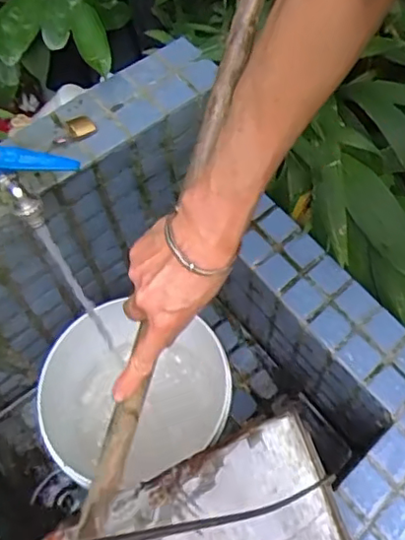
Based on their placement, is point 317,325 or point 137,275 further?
point 317,325

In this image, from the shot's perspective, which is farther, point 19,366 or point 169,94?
point 19,366

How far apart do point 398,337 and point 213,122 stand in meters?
0.429

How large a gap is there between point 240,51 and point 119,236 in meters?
0.416

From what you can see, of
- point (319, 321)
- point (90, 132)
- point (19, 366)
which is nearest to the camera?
point (90, 132)

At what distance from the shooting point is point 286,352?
94.4 cm

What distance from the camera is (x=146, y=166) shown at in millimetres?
744

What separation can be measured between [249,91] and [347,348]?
1.510ft

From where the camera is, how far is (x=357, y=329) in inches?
30.16

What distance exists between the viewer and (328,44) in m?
0.354

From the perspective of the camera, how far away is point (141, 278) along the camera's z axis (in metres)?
0.458

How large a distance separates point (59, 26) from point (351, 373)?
1.796 feet

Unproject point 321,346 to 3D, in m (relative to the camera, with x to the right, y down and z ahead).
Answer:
(0.155, 0.095, 0.778)

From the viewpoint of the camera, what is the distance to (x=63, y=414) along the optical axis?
37.11 inches

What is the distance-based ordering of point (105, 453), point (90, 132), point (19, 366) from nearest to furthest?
point (105, 453) → point (90, 132) → point (19, 366)

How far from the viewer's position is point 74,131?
665mm

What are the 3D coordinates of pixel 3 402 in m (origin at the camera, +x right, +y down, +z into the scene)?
(-0.301, 0.195, 0.988)

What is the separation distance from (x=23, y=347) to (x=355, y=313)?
46.7cm

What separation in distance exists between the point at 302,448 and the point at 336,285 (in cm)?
20.7

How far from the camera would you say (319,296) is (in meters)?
0.788

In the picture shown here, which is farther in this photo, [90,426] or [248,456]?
[90,426]

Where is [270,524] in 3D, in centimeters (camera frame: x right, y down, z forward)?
(7.5, 26.5, 68.1)

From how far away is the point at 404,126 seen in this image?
79.7 cm
